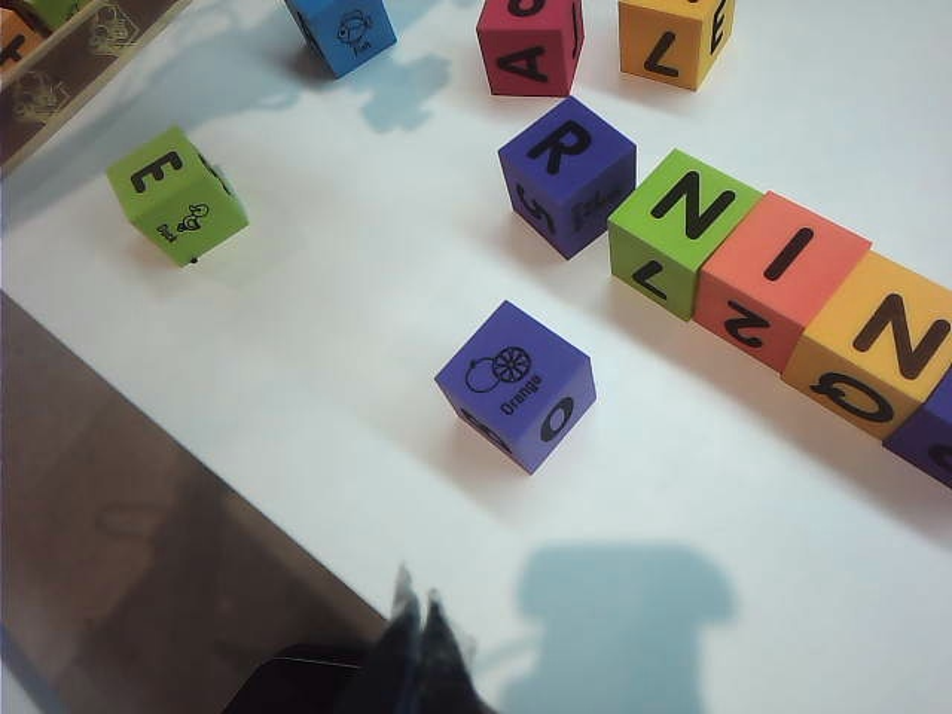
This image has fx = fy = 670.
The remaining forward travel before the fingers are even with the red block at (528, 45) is 37.6cm.
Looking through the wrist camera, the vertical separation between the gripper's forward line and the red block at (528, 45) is 2.8cm up.
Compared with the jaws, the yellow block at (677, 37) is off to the right.
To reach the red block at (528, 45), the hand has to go right.
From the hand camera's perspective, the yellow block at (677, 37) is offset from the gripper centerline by 3.3cm up.
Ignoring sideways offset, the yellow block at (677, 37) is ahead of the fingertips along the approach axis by 36.3cm.
